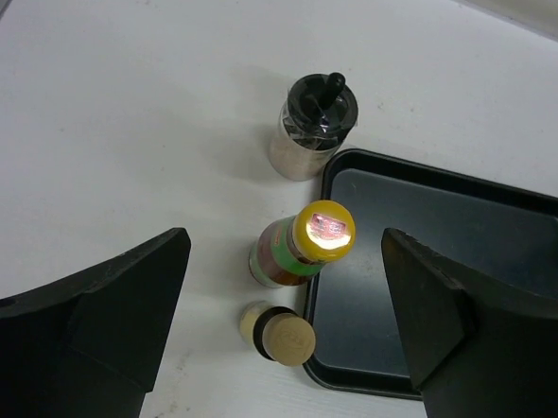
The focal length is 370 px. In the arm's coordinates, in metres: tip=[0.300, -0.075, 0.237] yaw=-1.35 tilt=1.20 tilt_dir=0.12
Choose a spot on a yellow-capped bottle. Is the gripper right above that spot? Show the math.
Yellow-capped bottle: pixel (290, 252)
Going straight down, the gripper lands at: (236, 282)
Gap right in the picture ≈ 0.020 m
Gap up in the picture ≈ 0.006 m
Picture right, in the arm's axes = (cos(yaw), sin(yaw)) = (cos(-1.35), sin(-1.35)) = (0.219, -0.976)
Picture up, in the arm's axes = (-sin(yaw), cos(yaw)) = (0.976, 0.219)
Move = gap right × picture right + gap up × picture up = 0.020 × (0.219, -0.976) + 0.006 × (0.976, 0.219) = (0.010, -0.018) m
New position = tip + move = (0.300, -0.075) + (0.010, -0.018) = (0.310, -0.093) m
Distance to move = √(0.010² + (-0.018)²) = 0.021 m
Lined up (within 0.02 m)? 0.021 ≥ 0.02, so no
